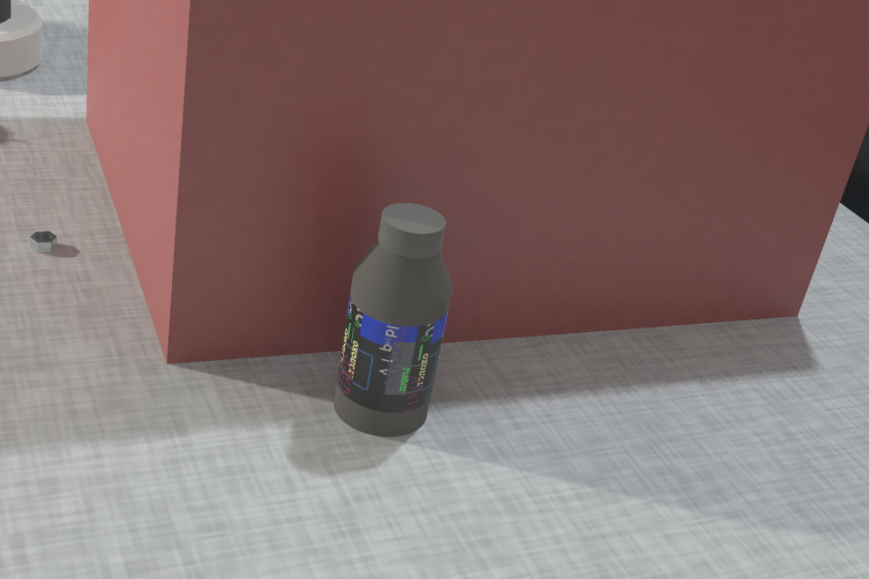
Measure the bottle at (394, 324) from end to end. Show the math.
True size: about 11.5 cm
Edge pixels: (373, 434), (417, 205)
Apparent size = sqrt((417 - 373)^2 + (434 - 205)^2) = 233 px
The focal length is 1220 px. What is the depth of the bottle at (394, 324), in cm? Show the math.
Depth = focal length * true size / apparent size = 1220 * 11.5 / 233 = 60.2 cm
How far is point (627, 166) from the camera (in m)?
0.661
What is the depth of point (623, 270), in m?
0.700
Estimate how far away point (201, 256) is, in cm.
59.3
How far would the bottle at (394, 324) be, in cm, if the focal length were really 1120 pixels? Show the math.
Depth = focal length * true size / apparent size = 1120 * 11.5 / 233 = 55.3 cm
